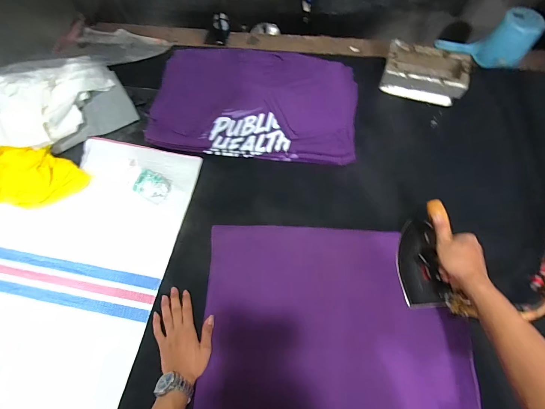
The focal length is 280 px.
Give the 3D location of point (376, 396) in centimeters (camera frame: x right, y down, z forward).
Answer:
(19.8, 36.5, 54.1)

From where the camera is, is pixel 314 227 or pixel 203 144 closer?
pixel 314 227

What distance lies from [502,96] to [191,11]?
1335mm

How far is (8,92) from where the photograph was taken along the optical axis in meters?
0.661

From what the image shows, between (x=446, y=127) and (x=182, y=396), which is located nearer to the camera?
(x=182, y=396)

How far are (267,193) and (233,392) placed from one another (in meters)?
0.413

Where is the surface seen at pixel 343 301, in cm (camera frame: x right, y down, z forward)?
(15.0, 20.6, 60.3)

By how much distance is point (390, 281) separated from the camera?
24.27 inches

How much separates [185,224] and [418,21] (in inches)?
50.84

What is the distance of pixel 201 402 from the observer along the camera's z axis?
53.0cm

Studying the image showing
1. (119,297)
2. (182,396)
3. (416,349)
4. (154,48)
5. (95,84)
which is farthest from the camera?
(154,48)

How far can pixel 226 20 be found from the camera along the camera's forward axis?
104.8cm

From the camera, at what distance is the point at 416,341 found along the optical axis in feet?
1.875

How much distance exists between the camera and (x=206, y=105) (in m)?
0.796

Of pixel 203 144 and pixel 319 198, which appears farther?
pixel 203 144

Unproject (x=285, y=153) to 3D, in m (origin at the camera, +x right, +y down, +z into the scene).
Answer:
(0.033, -0.135, 0.744)

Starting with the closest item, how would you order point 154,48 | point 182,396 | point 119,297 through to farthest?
point 182,396 < point 119,297 < point 154,48

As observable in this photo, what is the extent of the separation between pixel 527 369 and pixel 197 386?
52.3cm

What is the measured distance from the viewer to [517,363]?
1.250 feet

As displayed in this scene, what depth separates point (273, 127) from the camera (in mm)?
774

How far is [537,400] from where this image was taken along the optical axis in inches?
13.84

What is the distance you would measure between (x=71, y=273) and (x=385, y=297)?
72.5 centimetres

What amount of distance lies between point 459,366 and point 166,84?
0.954 metres
